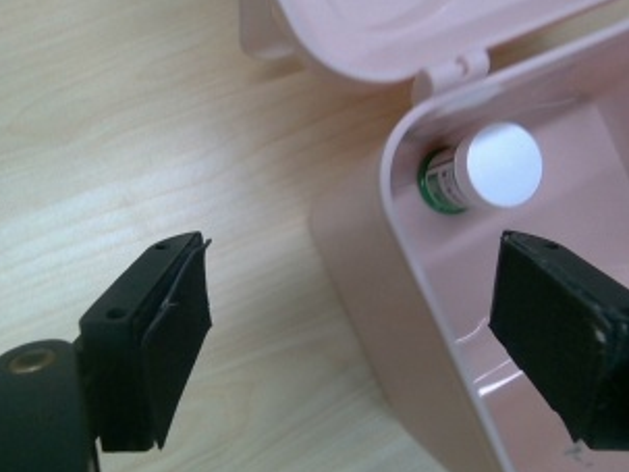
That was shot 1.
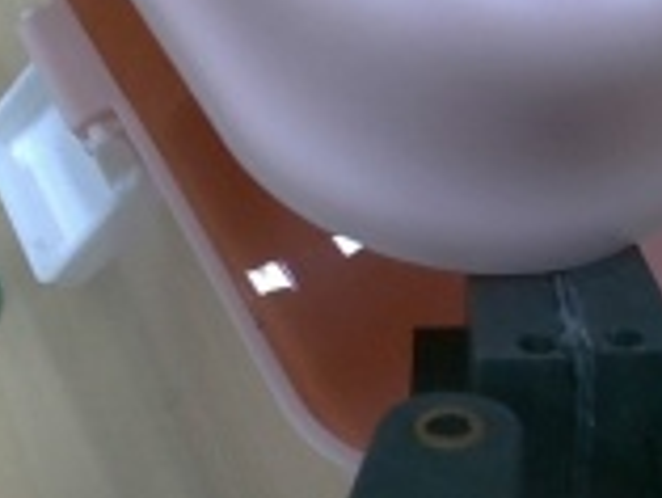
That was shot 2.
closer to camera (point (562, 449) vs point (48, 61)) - Point (562, 449)
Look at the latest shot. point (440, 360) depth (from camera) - 0.089 metres
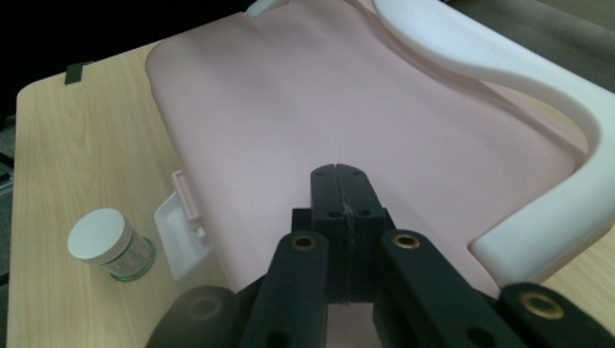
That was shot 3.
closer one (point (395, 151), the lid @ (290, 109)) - Point (395, 151)
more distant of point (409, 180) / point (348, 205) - Point (409, 180)
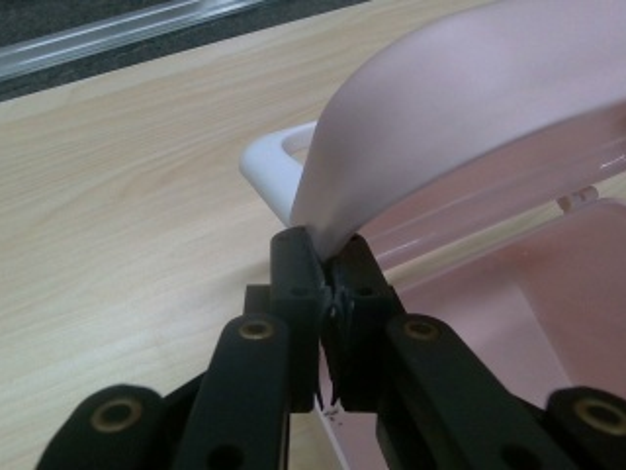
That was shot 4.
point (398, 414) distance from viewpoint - 0.074 metres
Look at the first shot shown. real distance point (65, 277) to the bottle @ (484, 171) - 0.208 metres
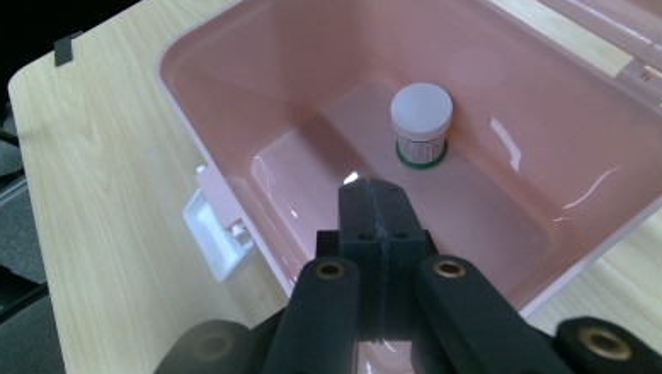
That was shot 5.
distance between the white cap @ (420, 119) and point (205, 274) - 0.195 metres
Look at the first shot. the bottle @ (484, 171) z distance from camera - 0.209 metres
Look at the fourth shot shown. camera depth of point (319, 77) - 0.391 metres
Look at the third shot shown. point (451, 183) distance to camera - 0.112 metres
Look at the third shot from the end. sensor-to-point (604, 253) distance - 0.246 metres
